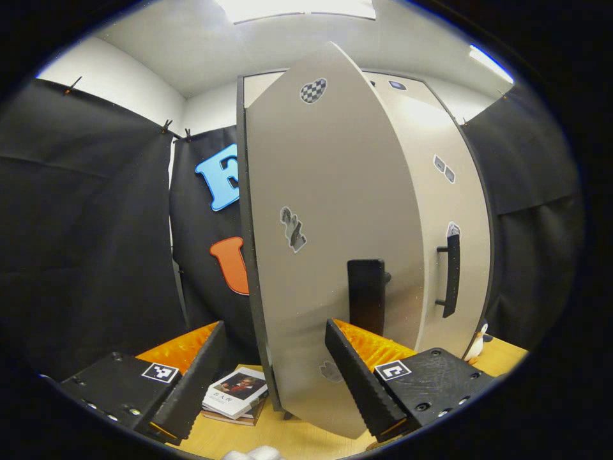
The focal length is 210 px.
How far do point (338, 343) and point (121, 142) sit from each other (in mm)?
983

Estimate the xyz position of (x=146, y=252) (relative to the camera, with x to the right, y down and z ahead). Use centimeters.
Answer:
(-65.2, 10.3, 64.7)

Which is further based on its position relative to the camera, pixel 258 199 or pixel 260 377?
pixel 260 377

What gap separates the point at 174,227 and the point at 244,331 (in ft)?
2.248

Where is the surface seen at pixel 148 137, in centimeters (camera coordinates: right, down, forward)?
(-72.0, -51.5, 65.1)

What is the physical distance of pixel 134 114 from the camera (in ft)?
1.701

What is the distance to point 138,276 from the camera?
579mm

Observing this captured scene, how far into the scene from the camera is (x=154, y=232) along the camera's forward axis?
71.2 cm

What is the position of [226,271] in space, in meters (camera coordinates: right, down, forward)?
(-0.366, 0.218, 0.871)

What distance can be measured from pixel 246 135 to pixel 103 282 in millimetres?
720

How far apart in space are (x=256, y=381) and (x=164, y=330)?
48.1cm

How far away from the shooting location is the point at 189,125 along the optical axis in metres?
1.326

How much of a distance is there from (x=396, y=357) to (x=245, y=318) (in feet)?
3.059

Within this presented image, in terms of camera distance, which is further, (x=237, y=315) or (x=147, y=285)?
(x=237, y=315)

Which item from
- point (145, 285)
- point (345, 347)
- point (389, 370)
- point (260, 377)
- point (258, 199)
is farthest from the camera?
point (145, 285)

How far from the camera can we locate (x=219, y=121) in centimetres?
132.3

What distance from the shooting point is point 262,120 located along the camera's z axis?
0.310 m

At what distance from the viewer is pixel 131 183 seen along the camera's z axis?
1.918 ft

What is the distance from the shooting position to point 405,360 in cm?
7.3

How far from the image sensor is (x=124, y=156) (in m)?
0.527

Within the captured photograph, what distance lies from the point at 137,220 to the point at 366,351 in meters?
0.895

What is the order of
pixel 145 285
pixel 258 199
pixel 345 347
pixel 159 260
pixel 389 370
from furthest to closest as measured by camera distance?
pixel 159 260 > pixel 145 285 > pixel 258 199 > pixel 345 347 > pixel 389 370
